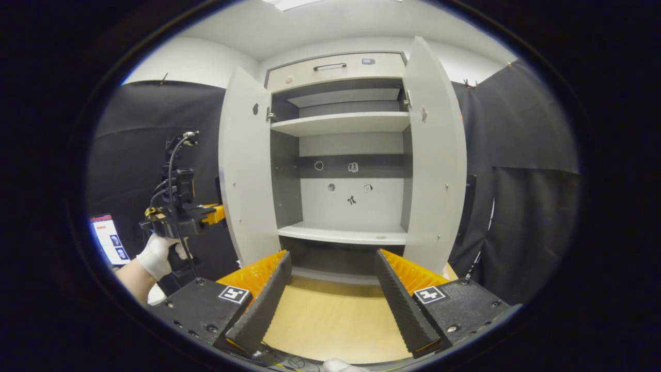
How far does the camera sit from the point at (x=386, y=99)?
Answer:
Looks like 60.4 cm.
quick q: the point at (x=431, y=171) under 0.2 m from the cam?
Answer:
No
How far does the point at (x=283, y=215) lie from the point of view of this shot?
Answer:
I'd say 67.5 cm.
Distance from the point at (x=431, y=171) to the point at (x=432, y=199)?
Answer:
Around 6.3 cm.
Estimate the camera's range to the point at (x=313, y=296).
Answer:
The depth is 61.6 cm.
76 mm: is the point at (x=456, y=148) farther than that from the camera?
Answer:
Yes
